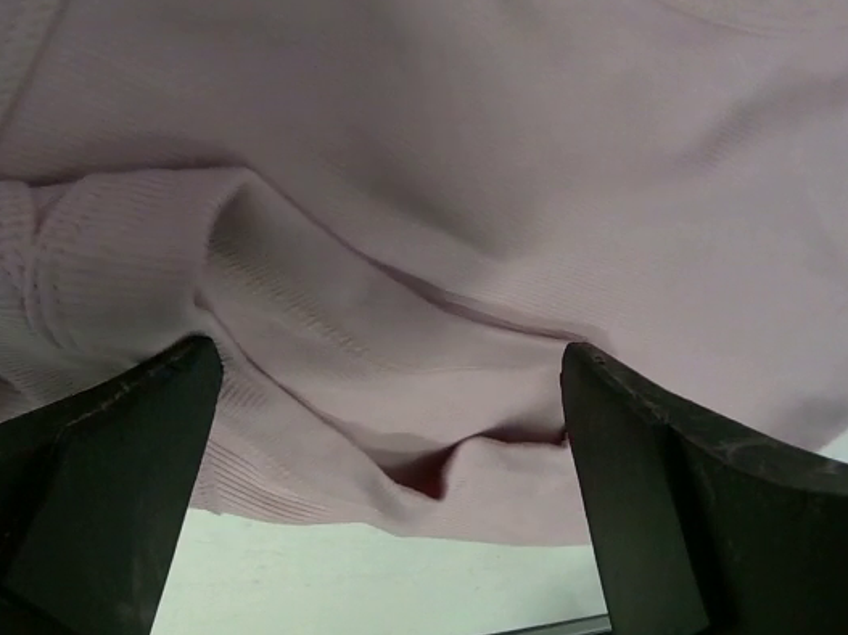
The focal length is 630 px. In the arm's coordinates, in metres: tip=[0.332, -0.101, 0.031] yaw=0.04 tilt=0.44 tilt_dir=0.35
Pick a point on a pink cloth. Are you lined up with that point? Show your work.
Pink cloth: pixel (396, 142)
Going straight down, the gripper lands at: (365, 319)
Error right in the image ≈ 0.013 m
Error up in the image ≈ 0.044 m
Image right, in the arm's axes = (cos(yaw), sin(yaw)) = (cos(0.04), sin(0.04)) = (0.999, 0.040)
Image up, in the arm's axes = (-sin(yaw), cos(yaw)) = (-0.040, 0.999)
Move = error right * image right + error up * image up = 0.013 * (0.999, 0.040) + 0.044 * (-0.040, 0.999) = (0.011, 0.044) m
Goal = tip + move = (0.332, -0.101) + (0.011, 0.044) = (0.343, -0.057) m
Distance to move = sqrt(0.011^2 + 0.044^2) = 0.045 m
Lined up (within 0.02 m)? 0.045 >= 0.02, so no
